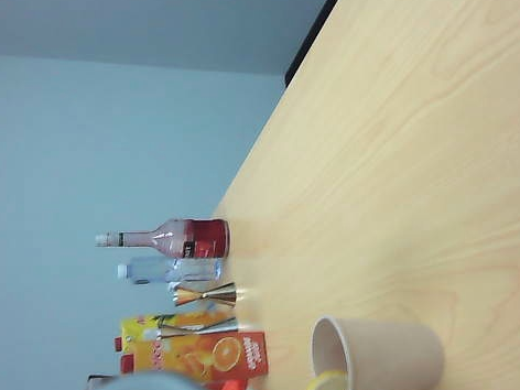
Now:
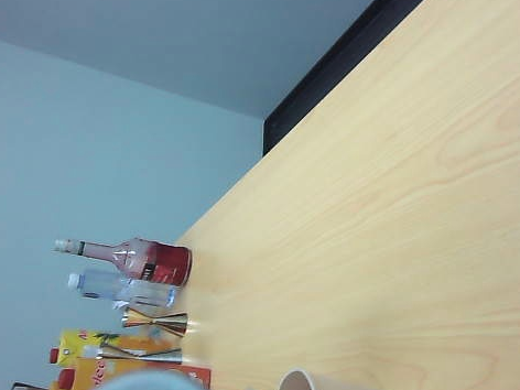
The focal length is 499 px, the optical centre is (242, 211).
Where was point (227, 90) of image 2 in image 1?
[241, 54]
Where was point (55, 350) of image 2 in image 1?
[118, 339]
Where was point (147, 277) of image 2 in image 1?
[188, 254]
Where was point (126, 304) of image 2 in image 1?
[177, 284]
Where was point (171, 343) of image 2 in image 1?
[225, 313]
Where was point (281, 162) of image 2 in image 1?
[290, 113]
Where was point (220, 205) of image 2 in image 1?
[244, 170]
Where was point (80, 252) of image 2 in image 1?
[121, 243]
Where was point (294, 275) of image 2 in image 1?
[320, 225]
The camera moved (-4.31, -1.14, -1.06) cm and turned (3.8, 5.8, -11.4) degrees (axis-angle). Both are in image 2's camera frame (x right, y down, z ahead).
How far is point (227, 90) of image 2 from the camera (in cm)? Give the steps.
Match in image 1: (241, 54)
Lens distortion: small
Corrected for the turn = (241, 54) rotated by (-3.8, -5.8, 11.4) degrees = (219, 87)
Shift in x = 219 - 227 = -8 px, too small to triangulate
Depth ≈ 261.5 cm
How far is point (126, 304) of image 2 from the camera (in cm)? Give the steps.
Match in image 1: (177, 284)
Lens distortion: small
Corrected for the turn = (177, 284) rotated by (-3.8, -5.8, 11.4) degrees = (107, 300)
Shift in x = 107 - 126 = -19 px
Pixels from centre = 107 - 242 = -135 px
Depth = (focal length * move right - pixels from centre * move ahead) / shift = (499 * (-4.31) - (-135) * (-1.06)) / (-19) = (-2150.69 - 143.1) / (-19) = -2293.79 / (-19) = 120.7 cm
